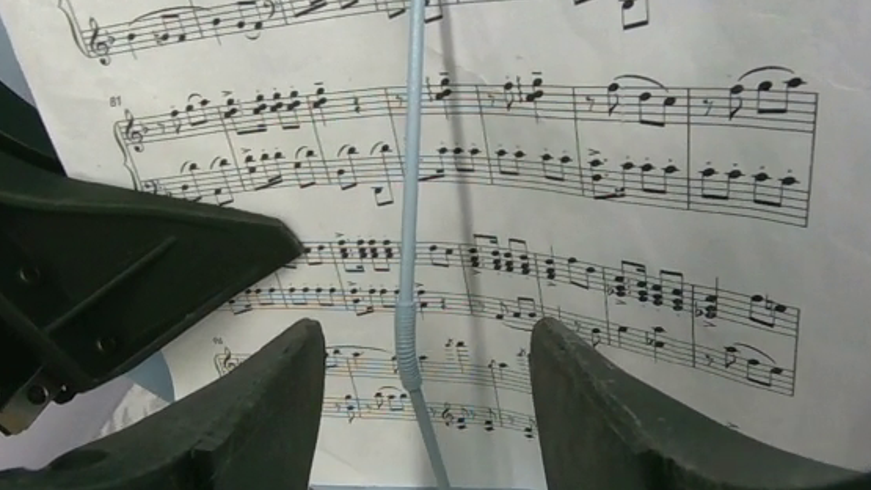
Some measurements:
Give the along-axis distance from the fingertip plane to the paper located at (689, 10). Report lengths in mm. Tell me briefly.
The axial distance from the jaws to the paper located at (689, 10) is 23 mm.
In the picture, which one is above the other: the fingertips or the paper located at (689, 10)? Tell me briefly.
In the picture, the paper located at (689, 10) is above the fingertips.
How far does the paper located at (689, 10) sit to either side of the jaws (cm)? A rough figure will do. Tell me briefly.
Measured left/right from the fingertips, the paper located at (689, 10) sits 5 cm to the right.
